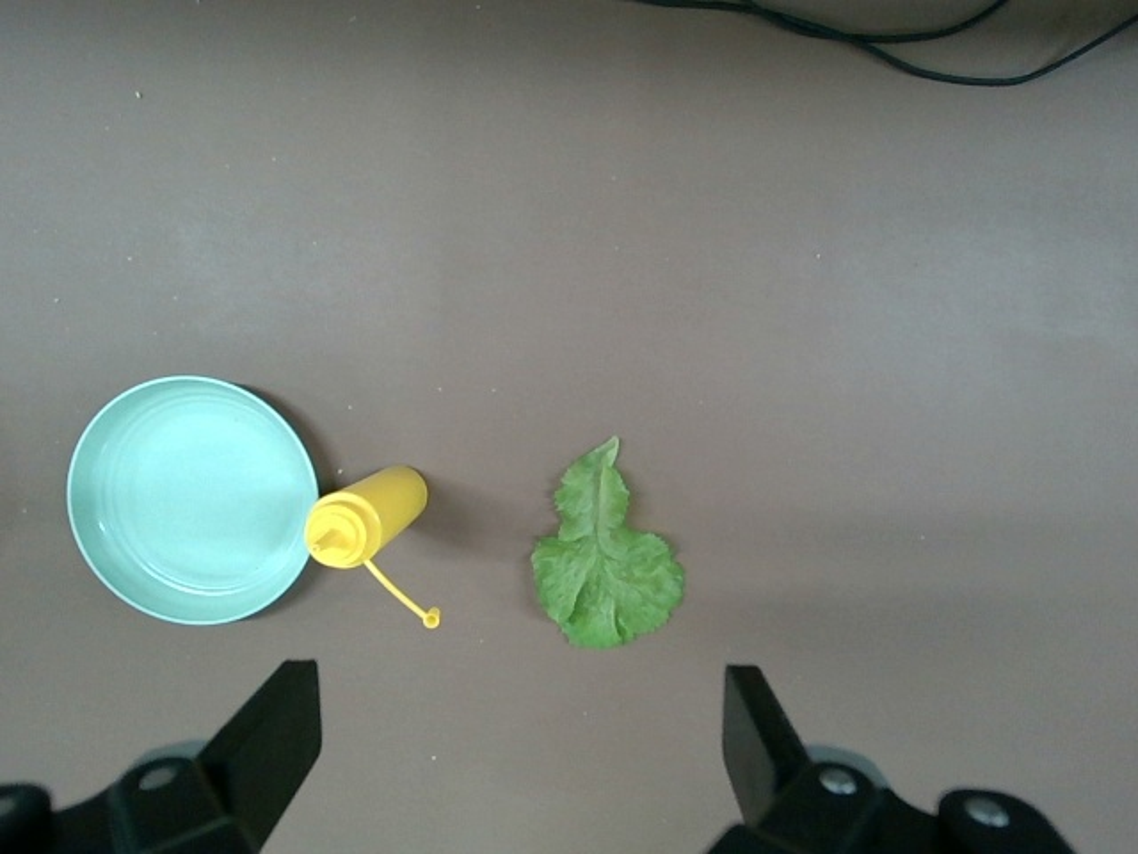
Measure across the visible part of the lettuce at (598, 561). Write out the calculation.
Real size ≈ 14.1 cm
Endpoints: (560, 483), (636, 636)
Size in the image = √((636 − 560)² + (636 − 483)²) = 171 px
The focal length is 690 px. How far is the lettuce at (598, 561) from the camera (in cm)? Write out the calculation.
Depth = focal length × real size ÷ size in the image = 690 × 14.1 ÷ 171 = 56.9 cm
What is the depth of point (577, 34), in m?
0.524
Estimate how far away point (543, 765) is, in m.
0.581
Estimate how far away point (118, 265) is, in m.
0.544
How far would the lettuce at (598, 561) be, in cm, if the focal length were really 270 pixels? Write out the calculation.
Depth = focal length × real size ÷ size in the image = 270 × 14.1 ÷ 171 = 22.3 cm
